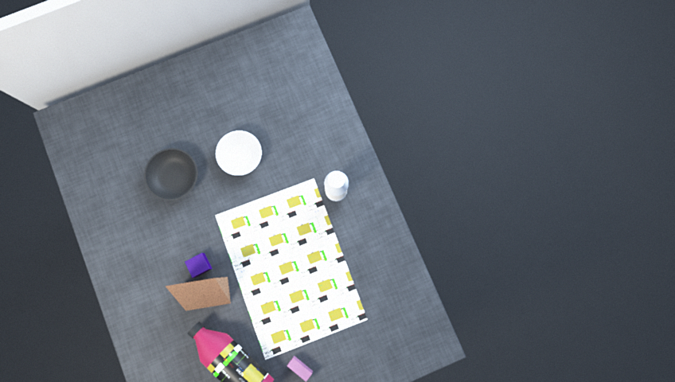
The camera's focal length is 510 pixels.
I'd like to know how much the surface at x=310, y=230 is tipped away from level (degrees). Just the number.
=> 0
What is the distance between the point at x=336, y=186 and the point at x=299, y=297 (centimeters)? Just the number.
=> 25
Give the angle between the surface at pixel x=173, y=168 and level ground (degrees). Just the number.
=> 0
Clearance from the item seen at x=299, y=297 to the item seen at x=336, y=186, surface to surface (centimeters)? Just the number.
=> 1
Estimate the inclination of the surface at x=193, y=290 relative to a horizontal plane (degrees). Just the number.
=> 64
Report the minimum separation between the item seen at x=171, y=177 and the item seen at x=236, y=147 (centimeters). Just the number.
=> 4
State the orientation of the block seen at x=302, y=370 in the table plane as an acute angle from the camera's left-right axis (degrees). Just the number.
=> 38
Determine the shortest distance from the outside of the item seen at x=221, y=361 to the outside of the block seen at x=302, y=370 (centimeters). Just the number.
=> 3
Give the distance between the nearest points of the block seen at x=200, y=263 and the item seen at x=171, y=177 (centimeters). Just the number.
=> 11
